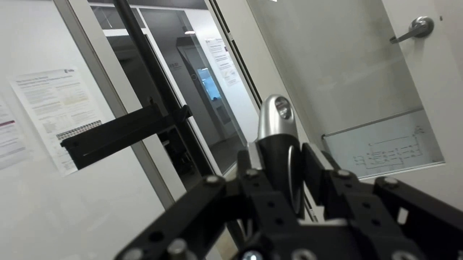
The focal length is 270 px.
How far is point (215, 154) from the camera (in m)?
4.031
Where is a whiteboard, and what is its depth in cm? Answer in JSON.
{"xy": [389, 145], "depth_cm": 158.0}
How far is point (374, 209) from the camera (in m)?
0.095
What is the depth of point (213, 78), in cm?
400.2
